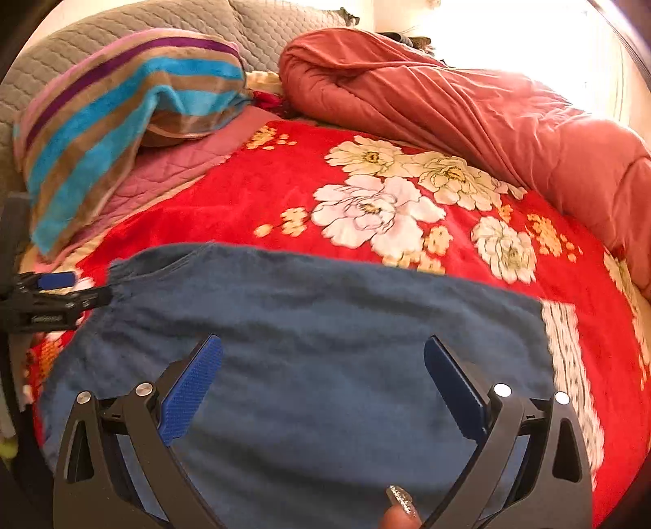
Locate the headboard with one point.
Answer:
[81, 45]

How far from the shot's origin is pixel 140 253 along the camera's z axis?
20.6 centimetres

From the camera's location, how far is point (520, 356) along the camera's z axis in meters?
0.159

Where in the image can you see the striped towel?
(122, 106)

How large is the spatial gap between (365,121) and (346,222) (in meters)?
0.343

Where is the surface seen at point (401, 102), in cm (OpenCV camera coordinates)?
(16.1, -33.9, 41.2)

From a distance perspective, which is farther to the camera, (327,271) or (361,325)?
(327,271)

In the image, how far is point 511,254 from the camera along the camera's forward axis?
0.786 ft

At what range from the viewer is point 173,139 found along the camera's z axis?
37.0 centimetres

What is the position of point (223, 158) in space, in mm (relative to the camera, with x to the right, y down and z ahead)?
(-197, -218, 435)

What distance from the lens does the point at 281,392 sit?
143 mm

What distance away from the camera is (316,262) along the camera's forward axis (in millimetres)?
220

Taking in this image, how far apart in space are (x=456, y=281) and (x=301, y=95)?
0.564 metres

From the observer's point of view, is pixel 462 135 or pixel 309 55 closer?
pixel 462 135

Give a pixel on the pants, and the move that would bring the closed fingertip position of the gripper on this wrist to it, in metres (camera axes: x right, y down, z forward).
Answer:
(326, 326), offset (0.001, 0.006, 0.052)

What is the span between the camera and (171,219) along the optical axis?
27.0 cm

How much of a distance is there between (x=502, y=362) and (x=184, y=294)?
27.2 centimetres

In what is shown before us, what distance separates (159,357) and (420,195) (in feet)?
1.126

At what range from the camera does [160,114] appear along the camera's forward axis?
303 millimetres

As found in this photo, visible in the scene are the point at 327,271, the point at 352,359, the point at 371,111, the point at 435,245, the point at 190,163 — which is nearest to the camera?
the point at 352,359
